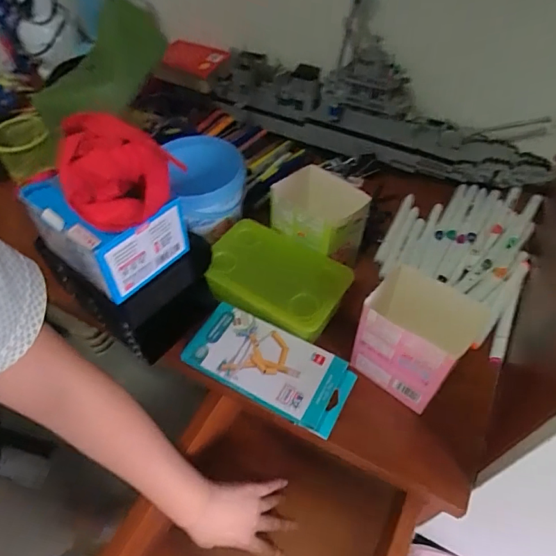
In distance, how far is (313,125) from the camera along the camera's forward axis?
0.75 m

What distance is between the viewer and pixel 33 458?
1.14 metres

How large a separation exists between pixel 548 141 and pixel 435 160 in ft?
0.58

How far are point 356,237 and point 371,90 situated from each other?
0.921ft

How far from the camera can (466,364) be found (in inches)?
19.95

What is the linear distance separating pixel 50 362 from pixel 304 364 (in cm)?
24.7

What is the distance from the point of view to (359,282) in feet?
1.99

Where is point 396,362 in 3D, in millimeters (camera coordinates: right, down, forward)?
(121, 86, 437)

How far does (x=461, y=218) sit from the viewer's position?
2.129 feet

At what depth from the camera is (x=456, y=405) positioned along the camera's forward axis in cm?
48.6

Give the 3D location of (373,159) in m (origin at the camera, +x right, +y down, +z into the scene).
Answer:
(0.159, -0.197, 0.711)

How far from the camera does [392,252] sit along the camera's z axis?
62.4 cm

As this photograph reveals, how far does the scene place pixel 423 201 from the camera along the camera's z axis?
0.73m

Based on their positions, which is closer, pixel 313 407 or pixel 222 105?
pixel 313 407

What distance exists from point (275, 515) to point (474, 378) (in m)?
0.30

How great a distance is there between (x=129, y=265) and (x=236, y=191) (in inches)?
7.15

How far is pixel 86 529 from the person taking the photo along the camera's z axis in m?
1.02

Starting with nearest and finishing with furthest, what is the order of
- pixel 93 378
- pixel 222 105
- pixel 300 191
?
pixel 93 378 → pixel 300 191 → pixel 222 105

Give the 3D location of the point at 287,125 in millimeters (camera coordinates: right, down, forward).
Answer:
(18, -279, 783)

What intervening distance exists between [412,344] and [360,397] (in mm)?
123

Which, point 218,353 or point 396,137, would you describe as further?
point 396,137

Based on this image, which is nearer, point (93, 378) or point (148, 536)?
point (93, 378)

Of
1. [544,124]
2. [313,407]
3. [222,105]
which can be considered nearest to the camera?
[313,407]
